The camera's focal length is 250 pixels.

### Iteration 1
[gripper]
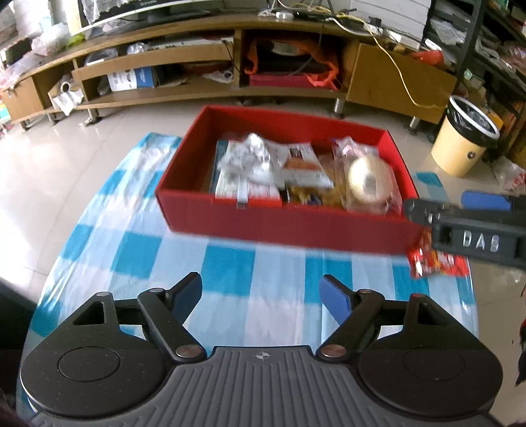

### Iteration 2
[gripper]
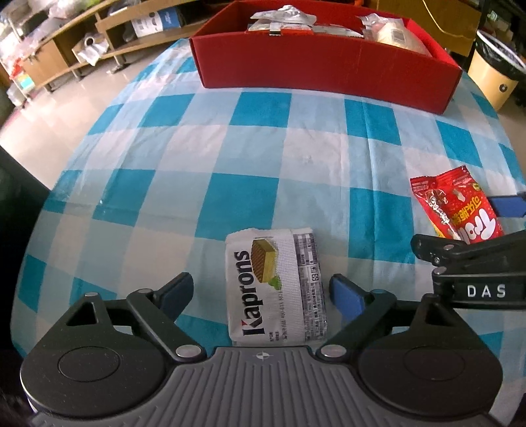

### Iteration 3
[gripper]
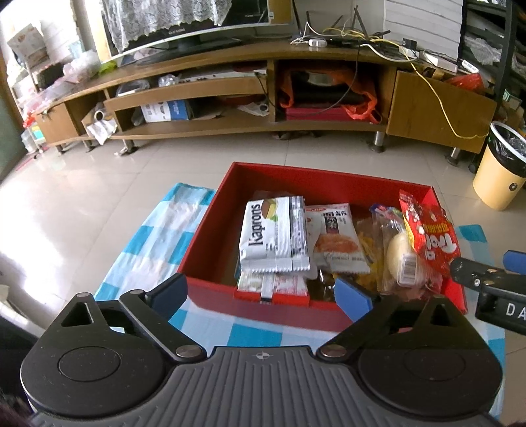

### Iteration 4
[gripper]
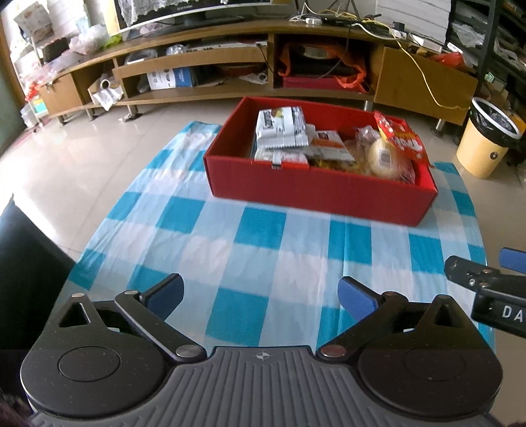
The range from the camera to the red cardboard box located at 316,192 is 28.4 centimeters.
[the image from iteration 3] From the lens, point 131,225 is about 74.8 centimeters away.
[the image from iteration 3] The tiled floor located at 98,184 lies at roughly 93.3 centimeters from the camera.
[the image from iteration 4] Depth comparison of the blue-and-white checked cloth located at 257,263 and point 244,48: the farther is point 244,48.
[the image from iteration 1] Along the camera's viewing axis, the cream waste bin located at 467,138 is 64.1 centimeters out.
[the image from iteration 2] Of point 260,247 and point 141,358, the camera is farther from point 260,247.
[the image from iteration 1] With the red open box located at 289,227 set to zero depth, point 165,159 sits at 11.4 centimeters.
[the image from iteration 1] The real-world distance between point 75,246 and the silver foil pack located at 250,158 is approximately 25.9 centimeters.
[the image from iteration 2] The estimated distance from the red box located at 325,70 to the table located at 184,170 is 16.9 centimeters.
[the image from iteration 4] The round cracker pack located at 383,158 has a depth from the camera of 27.5 centimeters.
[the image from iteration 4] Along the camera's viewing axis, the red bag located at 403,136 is 27.9 centimeters out.
